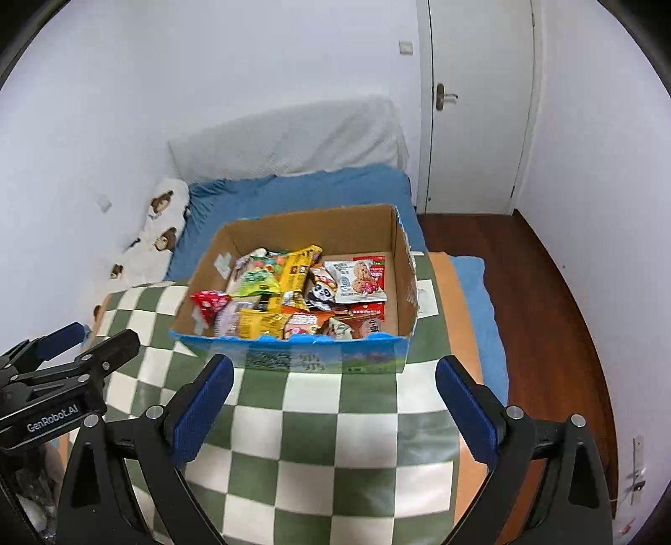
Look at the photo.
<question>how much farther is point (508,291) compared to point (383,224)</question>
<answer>0.91 metres.</answer>
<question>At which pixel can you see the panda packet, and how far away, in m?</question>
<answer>(320,291), 0.41 metres</answer>
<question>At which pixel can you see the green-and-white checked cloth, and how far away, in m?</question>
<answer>(319,428), 0.31 metres</answer>
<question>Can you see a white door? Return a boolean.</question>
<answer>True</answer>
